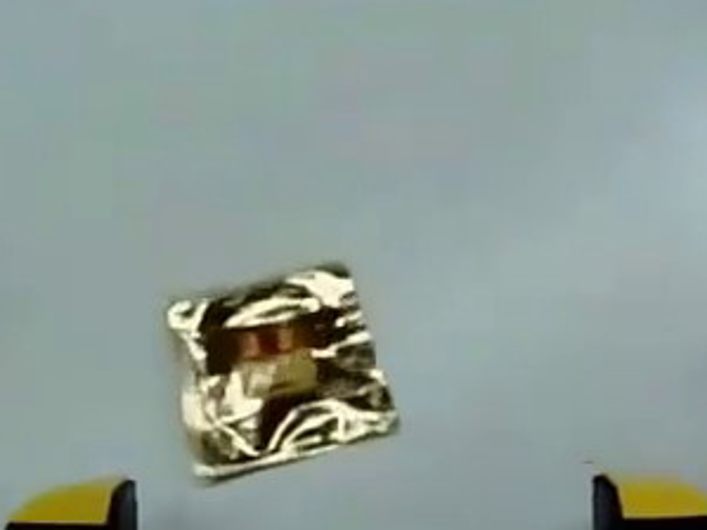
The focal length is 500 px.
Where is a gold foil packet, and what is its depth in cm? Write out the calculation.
Pixel: (287, 384)
Edges: (183, 394), (371, 347)
Span in the image = sqrt((371 - 183)^2 + (394 - 347)^2) = 194 px
True span ≈ 6.3 cm
Depth = focal length * true span / span in the image = 500 * 6.3 / 194 = 16.2 cm
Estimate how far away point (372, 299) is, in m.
0.172
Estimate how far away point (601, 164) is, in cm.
21.5
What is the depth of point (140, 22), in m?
0.276
